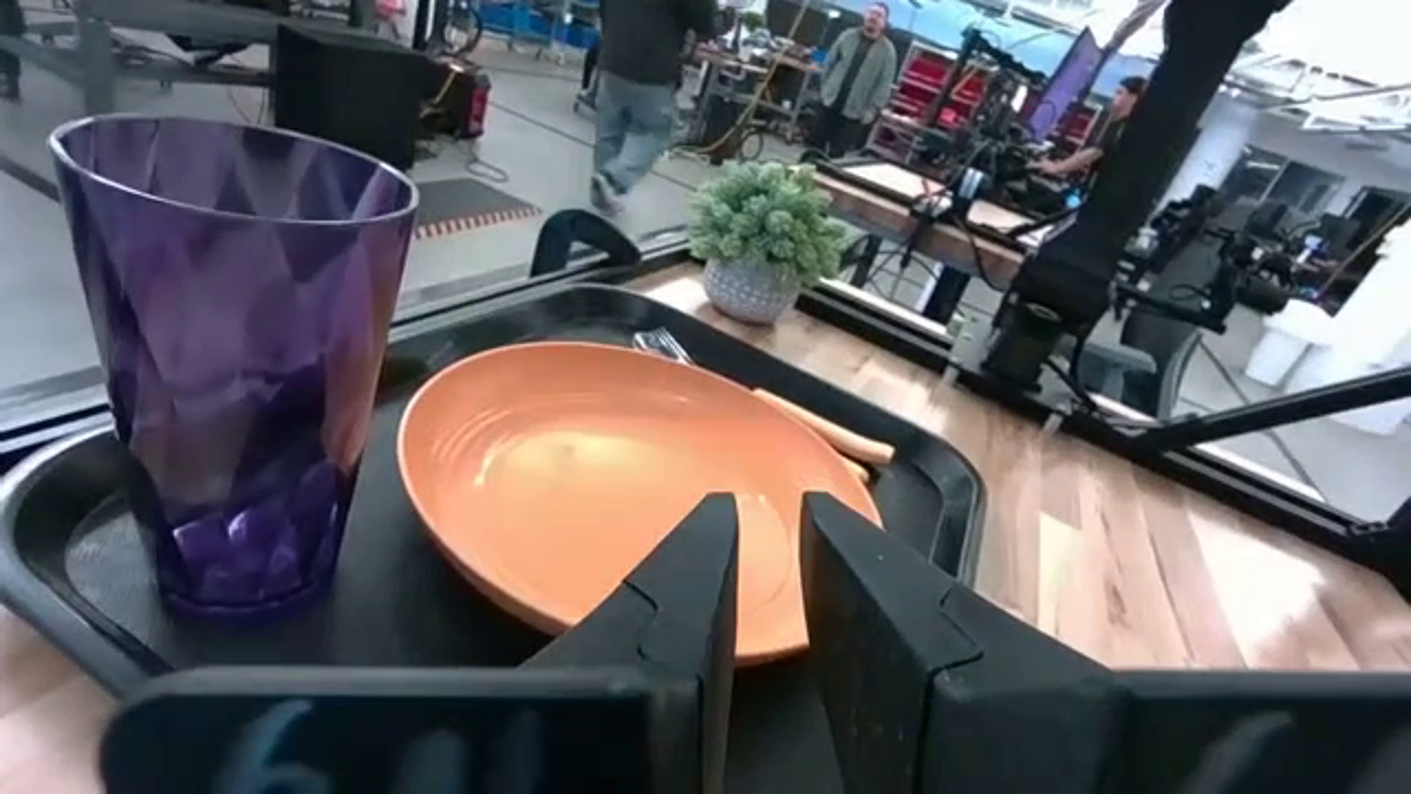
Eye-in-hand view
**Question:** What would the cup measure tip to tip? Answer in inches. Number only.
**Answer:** 6.7

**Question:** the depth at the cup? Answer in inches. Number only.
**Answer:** 8.0

